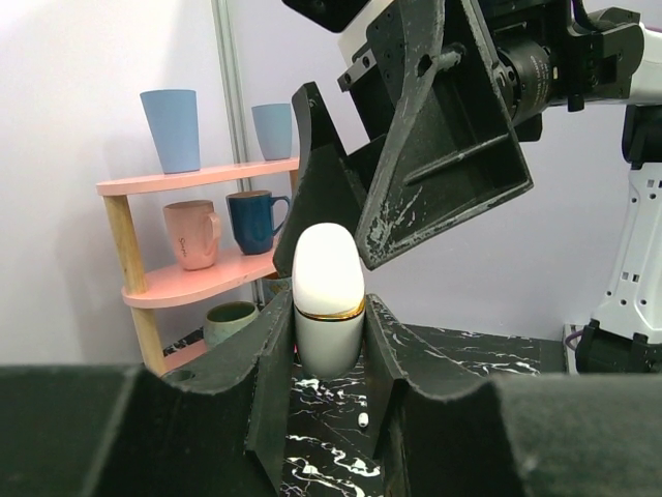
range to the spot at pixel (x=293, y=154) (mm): 941
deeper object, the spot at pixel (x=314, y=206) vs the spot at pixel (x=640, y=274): spot at pixel (x=640, y=274)
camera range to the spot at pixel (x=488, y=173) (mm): 175
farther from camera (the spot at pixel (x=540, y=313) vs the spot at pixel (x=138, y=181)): spot at pixel (x=540, y=313)
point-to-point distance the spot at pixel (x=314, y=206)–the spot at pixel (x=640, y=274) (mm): 400
